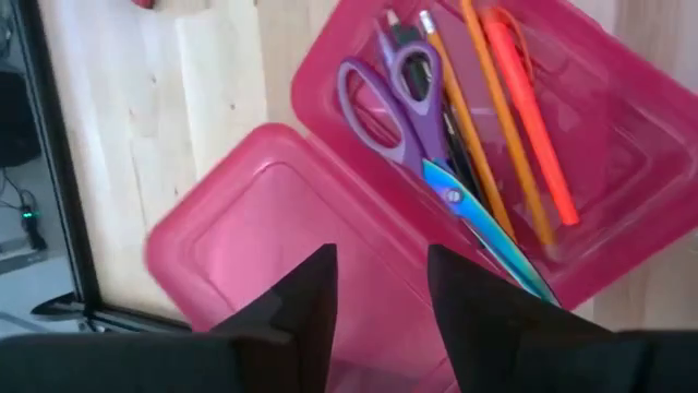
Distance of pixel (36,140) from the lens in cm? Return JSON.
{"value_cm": 41.0}
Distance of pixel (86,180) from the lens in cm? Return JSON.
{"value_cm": 41.8}
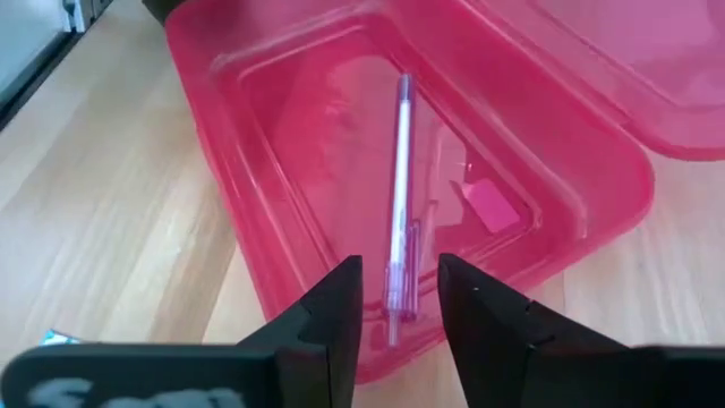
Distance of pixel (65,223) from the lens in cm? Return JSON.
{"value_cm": 18.7}
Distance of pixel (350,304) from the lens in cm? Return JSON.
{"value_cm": 7.6}
